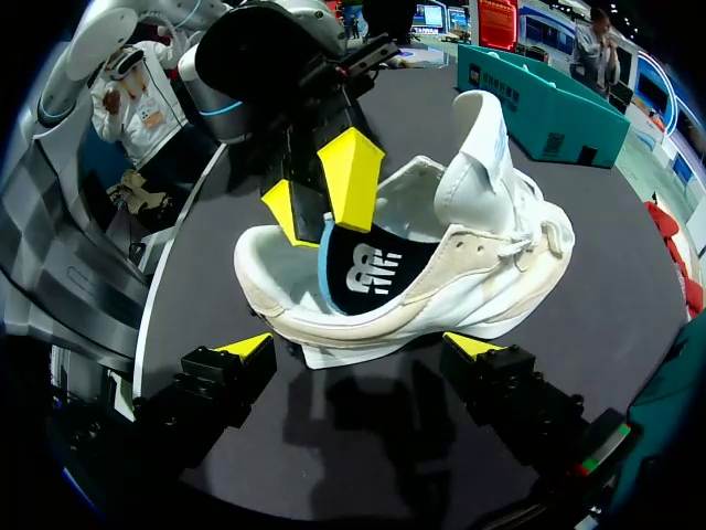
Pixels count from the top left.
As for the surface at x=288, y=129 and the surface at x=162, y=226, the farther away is the surface at x=162, y=226.
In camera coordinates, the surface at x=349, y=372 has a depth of 17.7 centimetres.
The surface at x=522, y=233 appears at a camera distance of 10.9 centimetres.
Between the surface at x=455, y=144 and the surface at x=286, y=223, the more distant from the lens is the surface at x=455, y=144.
